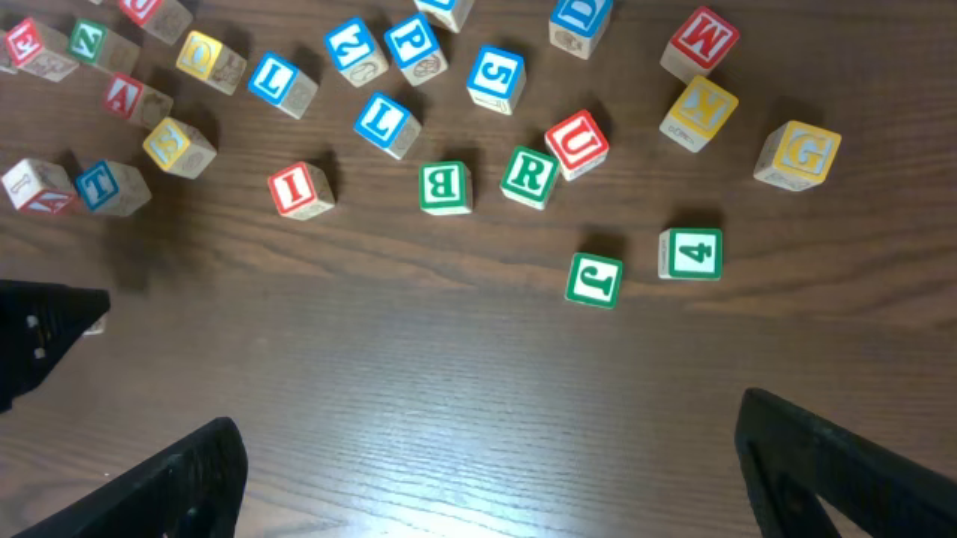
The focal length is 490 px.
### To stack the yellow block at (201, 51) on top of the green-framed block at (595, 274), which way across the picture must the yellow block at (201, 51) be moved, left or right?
right

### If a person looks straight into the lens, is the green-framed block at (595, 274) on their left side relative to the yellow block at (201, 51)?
yes

